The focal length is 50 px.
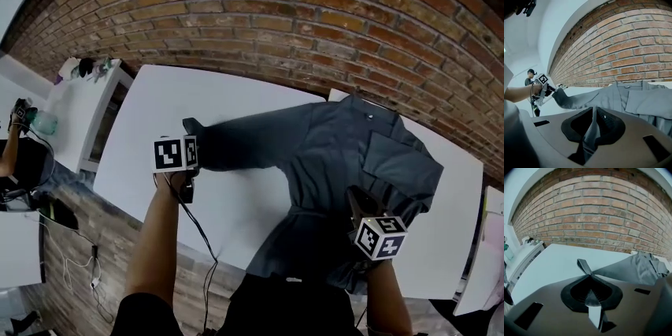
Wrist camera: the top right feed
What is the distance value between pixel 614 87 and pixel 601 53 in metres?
0.30

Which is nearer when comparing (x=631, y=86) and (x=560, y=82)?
(x=631, y=86)

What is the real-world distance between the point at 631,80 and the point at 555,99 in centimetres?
64.4

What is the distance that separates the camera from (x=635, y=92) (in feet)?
0.59

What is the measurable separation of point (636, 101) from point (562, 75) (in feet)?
3.95

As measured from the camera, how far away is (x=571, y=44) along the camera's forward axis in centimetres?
50.7

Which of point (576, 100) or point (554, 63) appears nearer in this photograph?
point (576, 100)

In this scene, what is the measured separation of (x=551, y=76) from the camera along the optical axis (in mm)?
1901

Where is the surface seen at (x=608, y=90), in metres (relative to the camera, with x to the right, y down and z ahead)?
(0.140, 0.041, 0.314)

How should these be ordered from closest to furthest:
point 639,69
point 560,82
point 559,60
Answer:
point 639,69
point 559,60
point 560,82

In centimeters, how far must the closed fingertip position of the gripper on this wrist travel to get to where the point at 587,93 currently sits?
31.0

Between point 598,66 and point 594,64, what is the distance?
5.4cm

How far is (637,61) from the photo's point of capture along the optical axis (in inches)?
8.63

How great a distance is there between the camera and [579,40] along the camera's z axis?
1.398ft

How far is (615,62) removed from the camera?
329 mm

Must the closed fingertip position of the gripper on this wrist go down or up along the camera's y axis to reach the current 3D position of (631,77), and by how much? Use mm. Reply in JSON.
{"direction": "up", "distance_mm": 101}

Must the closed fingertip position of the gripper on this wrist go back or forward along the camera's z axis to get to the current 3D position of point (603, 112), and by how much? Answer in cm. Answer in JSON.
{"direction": "back", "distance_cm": 3.0}

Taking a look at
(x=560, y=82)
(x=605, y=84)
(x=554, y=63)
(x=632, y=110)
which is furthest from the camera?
(x=560, y=82)

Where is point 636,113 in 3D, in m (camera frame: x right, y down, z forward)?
(0.168, 0.104, 0.108)

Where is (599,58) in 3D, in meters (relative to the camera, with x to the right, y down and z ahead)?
(0.097, -0.227, 0.392)

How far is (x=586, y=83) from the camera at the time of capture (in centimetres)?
65.9

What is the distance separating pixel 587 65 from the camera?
1.675ft

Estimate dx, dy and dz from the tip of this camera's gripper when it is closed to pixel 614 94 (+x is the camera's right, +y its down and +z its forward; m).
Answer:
(0.144, 0.007, 0.147)

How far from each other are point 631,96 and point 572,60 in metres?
0.72

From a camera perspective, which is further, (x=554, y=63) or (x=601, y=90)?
(x=554, y=63)

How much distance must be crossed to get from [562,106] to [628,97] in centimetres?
47.0
